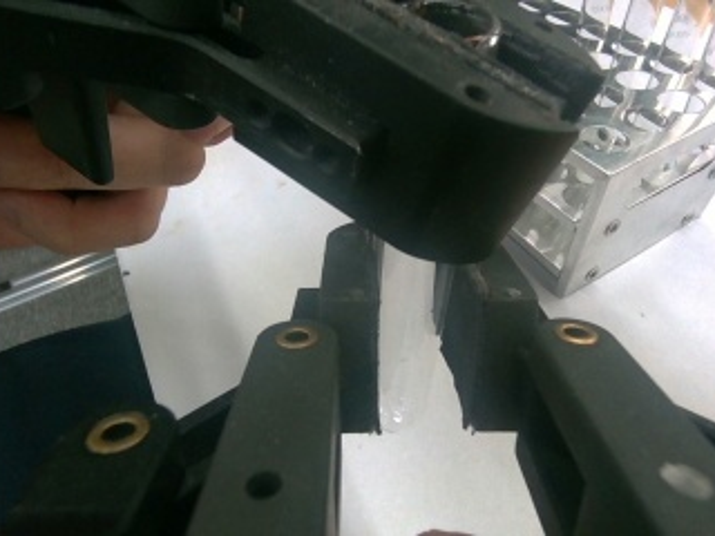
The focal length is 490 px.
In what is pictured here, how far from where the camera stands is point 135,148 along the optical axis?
0.119 meters

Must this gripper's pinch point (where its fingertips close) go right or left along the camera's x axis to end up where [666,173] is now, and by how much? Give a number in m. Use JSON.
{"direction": "right", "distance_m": 0.120}

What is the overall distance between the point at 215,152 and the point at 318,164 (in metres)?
0.296

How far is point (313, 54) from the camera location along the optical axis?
0.061m

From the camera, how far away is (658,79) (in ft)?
0.707

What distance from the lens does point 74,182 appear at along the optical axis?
4.75 inches

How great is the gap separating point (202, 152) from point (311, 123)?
8.0cm

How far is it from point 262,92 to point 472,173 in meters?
0.028

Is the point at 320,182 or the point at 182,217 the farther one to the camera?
the point at 182,217

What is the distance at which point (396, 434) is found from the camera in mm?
196

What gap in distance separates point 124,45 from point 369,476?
167 millimetres

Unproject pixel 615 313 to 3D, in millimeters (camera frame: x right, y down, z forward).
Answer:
(121, 21, 223)

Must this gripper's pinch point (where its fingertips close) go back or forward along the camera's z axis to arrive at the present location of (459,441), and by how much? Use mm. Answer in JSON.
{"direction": "forward", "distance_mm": 80}

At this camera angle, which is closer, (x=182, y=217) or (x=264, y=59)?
(x=264, y=59)

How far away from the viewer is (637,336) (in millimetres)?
214

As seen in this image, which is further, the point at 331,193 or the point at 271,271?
the point at 271,271

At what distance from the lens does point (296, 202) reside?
298 mm

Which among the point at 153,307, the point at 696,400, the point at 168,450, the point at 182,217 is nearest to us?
the point at 168,450

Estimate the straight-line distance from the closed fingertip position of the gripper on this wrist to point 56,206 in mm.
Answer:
95

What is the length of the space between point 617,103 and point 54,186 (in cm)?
21.2

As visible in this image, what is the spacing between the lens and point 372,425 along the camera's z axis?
0.270 feet

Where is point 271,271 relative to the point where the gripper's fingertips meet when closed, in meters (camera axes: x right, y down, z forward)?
(-0.058, -0.005, 0.150)

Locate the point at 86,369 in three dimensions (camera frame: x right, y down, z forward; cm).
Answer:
(-15.8, 5.9, 28.6)

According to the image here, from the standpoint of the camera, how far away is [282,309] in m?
0.244

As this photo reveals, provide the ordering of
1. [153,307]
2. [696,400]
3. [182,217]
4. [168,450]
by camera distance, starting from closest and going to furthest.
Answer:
[168,450] < [696,400] < [153,307] < [182,217]

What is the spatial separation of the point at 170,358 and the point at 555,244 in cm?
18.9

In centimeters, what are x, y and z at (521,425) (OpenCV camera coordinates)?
(2.8, 2.6, 8.0)
